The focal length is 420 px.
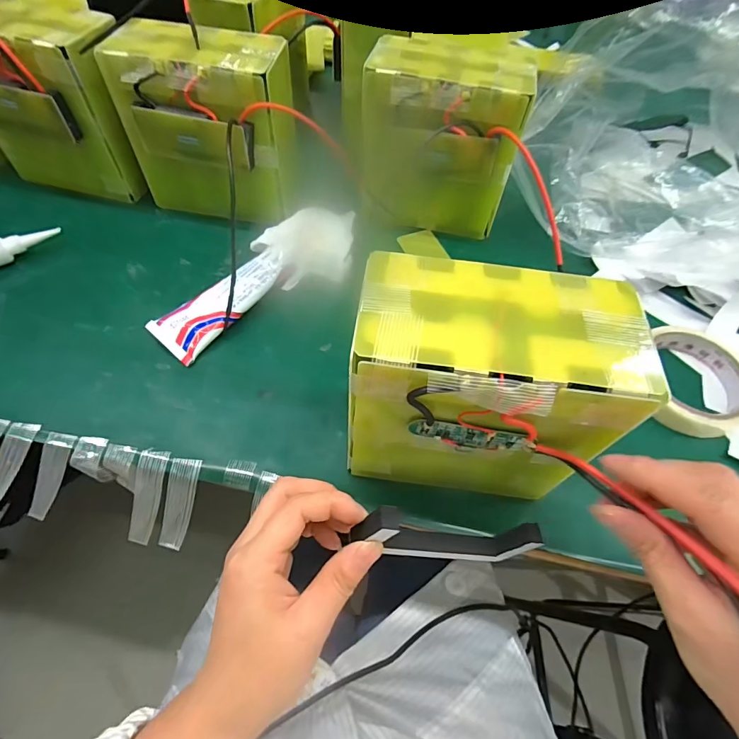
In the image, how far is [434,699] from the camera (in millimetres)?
347

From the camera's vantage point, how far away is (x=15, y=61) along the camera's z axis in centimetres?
34.9

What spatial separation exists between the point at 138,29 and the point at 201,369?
11.79 inches

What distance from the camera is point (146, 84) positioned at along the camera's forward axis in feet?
1.14

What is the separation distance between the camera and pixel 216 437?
316 millimetres

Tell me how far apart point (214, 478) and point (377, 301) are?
0.616ft

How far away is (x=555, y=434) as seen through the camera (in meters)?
0.22

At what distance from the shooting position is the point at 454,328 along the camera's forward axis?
0.20 m

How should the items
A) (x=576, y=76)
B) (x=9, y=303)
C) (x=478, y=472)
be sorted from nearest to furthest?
(x=478, y=472), (x=9, y=303), (x=576, y=76)

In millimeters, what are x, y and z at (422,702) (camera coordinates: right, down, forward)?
(43, 274, 346)

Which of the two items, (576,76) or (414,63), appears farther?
(576,76)

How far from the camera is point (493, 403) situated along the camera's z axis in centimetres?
19.3

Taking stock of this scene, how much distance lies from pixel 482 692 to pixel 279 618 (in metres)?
0.26

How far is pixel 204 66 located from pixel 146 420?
282 mm

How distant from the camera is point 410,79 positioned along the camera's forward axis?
1.123 ft

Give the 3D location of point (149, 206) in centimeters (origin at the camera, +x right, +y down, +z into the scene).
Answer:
(-24.2, -18.0, 46.3)

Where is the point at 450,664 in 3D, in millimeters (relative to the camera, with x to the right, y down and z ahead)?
(70, 256, 366)

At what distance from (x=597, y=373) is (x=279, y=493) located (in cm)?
16.6

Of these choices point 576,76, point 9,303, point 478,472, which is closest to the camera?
point 478,472

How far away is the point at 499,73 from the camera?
0.34 metres

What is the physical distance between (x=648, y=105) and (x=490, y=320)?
1.926ft

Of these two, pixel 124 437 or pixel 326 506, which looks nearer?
pixel 326 506
